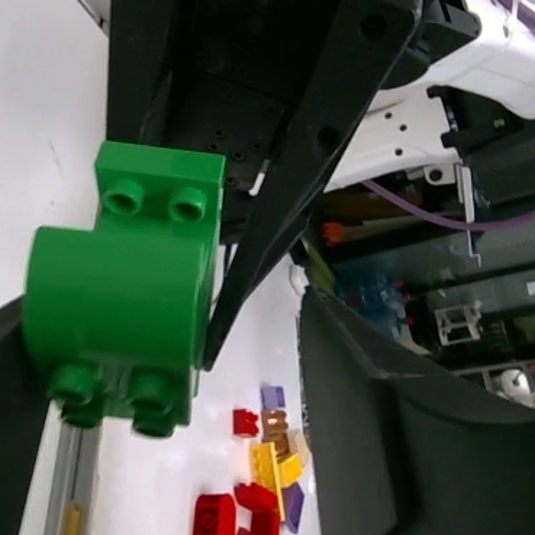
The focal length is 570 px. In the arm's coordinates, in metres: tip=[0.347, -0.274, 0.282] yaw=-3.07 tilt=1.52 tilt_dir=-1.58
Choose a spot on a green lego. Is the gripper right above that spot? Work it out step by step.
Green lego: pixel (116, 303)
Where the gripper would land: left of the image
Error right in the image ≈ -0.040 m, ignoring height (the point only appears right of the landing spot because of the viewpoint)
Error up in the image ≈ -0.023 m
Image right, in the arm's axes = (cos(yaw), sin(yaw)) = (cos(-3.07), sin(-3.07)) = (-0.997, -0.072)
Image up, in the arm's axes = (-sin(yaw), cos(yaw)) = (0.072, -0.997)
Move = error right * image right + error up * image up = -0.040 * (-0.997, -0.072) + (-0.023) * (0.072, -0.997) = (0.038, 0.026) m
New position = tip + move = (0.347, -0.274) + (0.038, 0.026) = (0.385, -0.248) m
Distance to move = sqrt(0.038^2 + 0.026^2) = 0.046 m
Lined up (within 0.02 m)? 0.046 >= 0.02, so no
